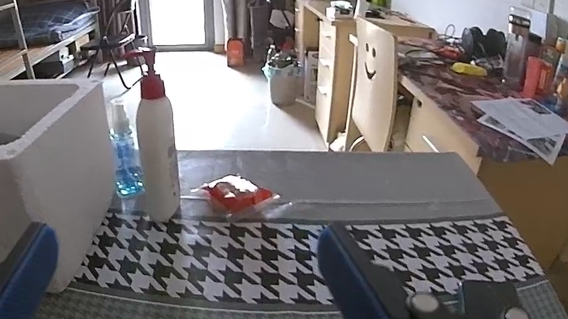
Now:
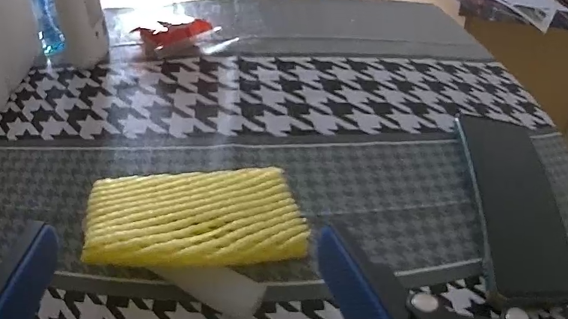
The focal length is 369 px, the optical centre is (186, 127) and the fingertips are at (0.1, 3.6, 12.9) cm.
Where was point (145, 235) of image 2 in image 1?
out of view
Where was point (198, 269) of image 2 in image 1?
out of view
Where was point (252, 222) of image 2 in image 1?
out of view
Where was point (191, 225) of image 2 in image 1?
out of view
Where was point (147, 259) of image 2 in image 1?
out of view
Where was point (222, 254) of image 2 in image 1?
out of view
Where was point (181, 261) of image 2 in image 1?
out of view
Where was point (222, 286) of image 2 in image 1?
out of view
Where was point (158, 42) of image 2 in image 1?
[228, 208]
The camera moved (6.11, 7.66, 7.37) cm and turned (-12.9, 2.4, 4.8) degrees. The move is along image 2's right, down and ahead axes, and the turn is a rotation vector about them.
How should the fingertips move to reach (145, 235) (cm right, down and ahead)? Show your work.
Match in image 1: out of view, so can't triangulate
Depth by eye ≈ 16.9 cm
Right of the camera ≈ -1.9 cm
Down from the camera ≈ 5.1 cm
From the fingertips = (right, down, depth) - fingertips = (-1.9, 5.1, 16.9) - (0.1, 3.6, 12.9) = (-2.0, 1.5, 4.0) cm
Between the fingers? no
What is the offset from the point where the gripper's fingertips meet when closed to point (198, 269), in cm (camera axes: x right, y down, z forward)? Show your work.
Match in image 1: out of view, so can't triangulate
Depth by eye ≈ 16.8 cm
Right of the camera ≈ 0.6 cm
Down from the camera ≈ 6.8 cm
From the fingertips = (right, down, depth) - fingertips = (0.6, 6.8, 16.8) - (0.1, 3.6, 12.9) = (0.5, 3.2, 3.9) cm
Between the fingers? no
